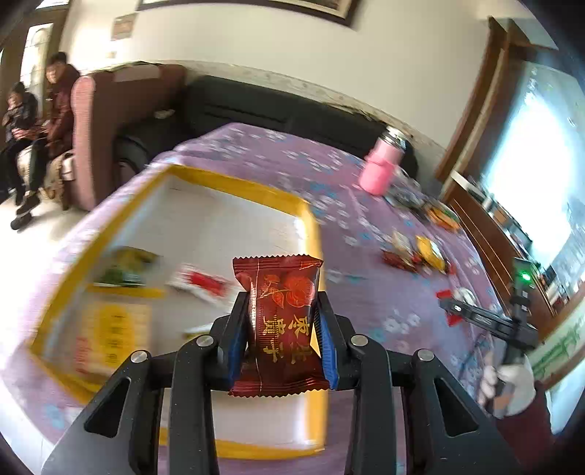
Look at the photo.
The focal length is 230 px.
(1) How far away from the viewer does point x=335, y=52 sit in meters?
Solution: 1.22 meters
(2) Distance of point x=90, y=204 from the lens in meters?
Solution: 1.05 meters
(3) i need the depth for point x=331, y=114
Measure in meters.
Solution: 1.38 meters
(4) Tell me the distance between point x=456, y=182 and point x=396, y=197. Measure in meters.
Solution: 1.15 meters
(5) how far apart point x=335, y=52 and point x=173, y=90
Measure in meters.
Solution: 1.25 meters
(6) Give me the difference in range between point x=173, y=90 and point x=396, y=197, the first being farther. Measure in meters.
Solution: 0.69 meters
